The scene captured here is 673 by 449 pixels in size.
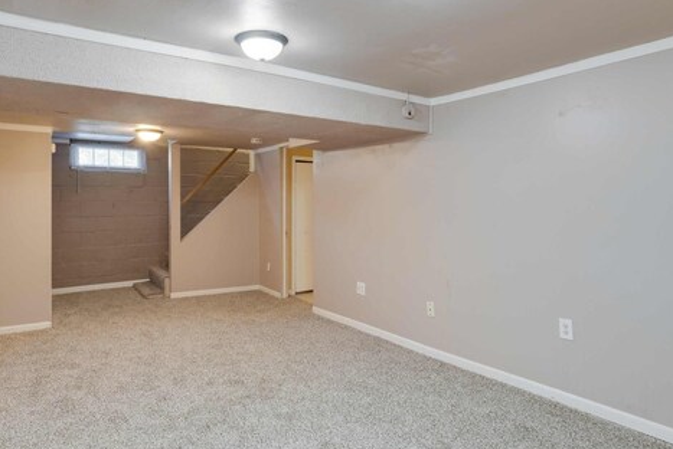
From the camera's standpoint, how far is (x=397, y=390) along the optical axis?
310 cm

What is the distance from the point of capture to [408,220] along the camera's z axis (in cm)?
398

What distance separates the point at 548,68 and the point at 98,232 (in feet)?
20.1

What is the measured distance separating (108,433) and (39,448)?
0.33 metres

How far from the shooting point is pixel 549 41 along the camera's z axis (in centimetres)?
242

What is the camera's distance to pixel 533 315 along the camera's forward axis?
309cm

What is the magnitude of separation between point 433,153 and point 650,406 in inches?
87.5

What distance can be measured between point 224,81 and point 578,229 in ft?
7.82

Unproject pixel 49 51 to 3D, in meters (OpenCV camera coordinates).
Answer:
(-1.41, -0.85, 2.11)

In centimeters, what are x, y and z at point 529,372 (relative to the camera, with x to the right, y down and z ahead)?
(134, 102, 313)

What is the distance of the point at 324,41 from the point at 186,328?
130 inches

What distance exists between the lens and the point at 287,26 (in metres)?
2.18

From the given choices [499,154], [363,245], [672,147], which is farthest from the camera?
[363,245]

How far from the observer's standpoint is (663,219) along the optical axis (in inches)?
97.5

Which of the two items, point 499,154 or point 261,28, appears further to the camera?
point 499,154

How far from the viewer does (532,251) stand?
308 cm

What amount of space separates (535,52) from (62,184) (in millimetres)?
6131

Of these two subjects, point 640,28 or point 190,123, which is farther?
point 190,123

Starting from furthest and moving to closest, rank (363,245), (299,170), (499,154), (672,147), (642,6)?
(299,170) → (363,245) → (499,154) → (672,147) → (642,6)

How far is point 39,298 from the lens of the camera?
4380 mm

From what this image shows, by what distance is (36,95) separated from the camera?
238 centimetres

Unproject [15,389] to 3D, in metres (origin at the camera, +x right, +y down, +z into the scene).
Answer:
(-2.23, 1.14, 2.98)

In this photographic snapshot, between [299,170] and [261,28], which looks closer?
[261,28]
